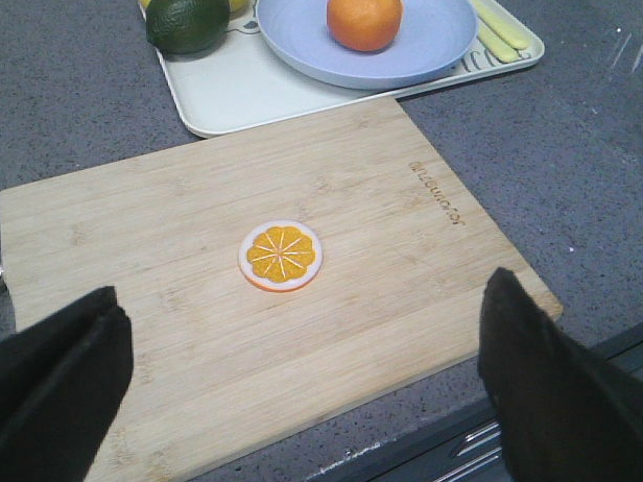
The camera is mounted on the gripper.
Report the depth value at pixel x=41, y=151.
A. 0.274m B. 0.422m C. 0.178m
B. 0.422m

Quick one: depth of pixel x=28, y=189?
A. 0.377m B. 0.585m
A. 0.377m

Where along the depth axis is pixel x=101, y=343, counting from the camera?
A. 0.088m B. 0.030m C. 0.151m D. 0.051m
A. 0.088m

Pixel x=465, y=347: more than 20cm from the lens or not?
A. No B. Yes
B. Yes

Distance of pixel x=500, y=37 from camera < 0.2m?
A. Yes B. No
B. No

